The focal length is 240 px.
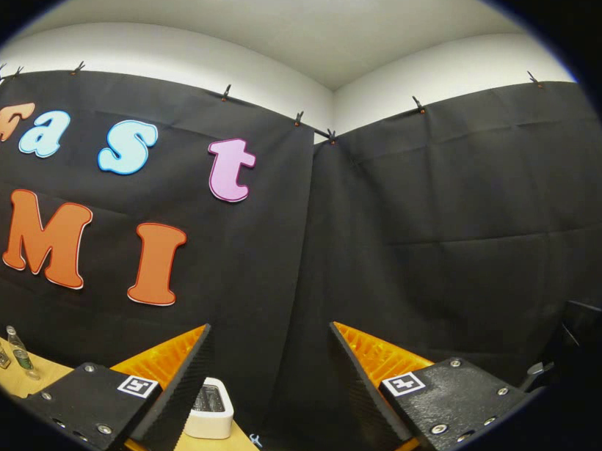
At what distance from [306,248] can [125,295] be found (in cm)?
66.0

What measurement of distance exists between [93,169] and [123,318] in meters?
0.52

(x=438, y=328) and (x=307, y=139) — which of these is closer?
(x=438, y=328)

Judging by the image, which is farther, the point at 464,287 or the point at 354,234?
the point at 354,234

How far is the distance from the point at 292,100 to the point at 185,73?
1.02 meters

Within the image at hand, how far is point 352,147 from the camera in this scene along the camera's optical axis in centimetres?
90.2

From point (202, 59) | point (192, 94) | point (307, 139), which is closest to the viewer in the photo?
point (192, 94)

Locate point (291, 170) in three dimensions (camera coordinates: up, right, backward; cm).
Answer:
(24.1, -3.5, -88.1)

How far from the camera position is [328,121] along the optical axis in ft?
7.13

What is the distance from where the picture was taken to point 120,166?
50.3 cm

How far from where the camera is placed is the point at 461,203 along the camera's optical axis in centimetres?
56.0

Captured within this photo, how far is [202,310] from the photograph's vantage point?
64.6 centimetres

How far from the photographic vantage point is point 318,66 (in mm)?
1906

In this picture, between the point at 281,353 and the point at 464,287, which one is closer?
the point at 464,287

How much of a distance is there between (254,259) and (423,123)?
2.727 ft

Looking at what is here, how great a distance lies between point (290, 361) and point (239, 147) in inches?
36.30

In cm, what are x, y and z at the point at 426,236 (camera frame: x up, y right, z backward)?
(-3.7, 37.1, -61.9)

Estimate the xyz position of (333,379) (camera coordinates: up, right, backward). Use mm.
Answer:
(-594, 134, -632)

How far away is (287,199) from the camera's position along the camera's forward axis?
2.821 ft

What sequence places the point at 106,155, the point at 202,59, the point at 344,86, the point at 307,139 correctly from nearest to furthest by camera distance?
the point at 106,155 → the point at 307,139 → the point at 202,59 → the point at 344,86

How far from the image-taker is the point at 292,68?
1.95m

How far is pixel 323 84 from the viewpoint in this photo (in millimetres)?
2194

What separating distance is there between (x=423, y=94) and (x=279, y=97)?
4.138 ft
